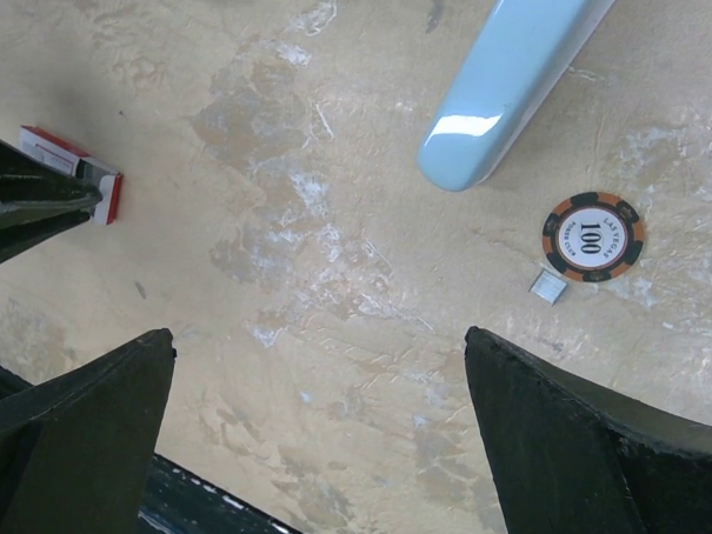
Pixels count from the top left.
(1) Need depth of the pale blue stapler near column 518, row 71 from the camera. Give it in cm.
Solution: Looks like 18.6 centimeters.
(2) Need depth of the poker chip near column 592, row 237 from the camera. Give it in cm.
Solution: About 23.0 centimeters.
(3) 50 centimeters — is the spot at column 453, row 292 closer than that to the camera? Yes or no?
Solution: Yes.
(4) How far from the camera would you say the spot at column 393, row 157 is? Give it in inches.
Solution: It's 10.4 inches away.
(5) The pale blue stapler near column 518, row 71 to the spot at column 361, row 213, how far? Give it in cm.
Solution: The distance is about 11.4 centimeters.
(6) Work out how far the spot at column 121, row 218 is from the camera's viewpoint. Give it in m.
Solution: It's about 0.361 meters away.
